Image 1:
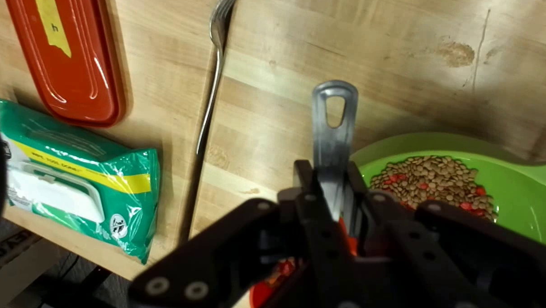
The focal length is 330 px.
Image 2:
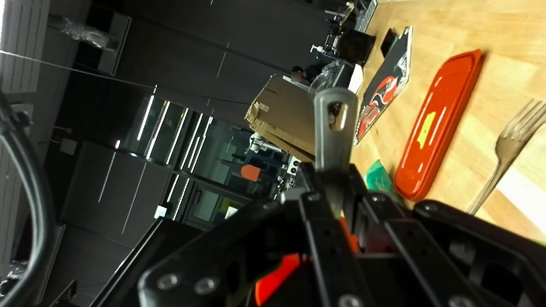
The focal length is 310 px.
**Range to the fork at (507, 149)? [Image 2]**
32.5 centimeters

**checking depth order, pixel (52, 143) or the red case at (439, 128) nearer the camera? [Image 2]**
The red case at (439, 128)

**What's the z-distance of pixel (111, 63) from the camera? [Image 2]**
470.6 centimeters

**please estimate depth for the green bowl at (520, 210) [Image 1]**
26.9 centimeters

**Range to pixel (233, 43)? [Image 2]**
482.6 centimeters

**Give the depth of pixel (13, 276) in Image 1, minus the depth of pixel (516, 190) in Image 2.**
105.2 centimeters

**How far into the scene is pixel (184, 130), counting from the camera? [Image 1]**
36.1 centimeters

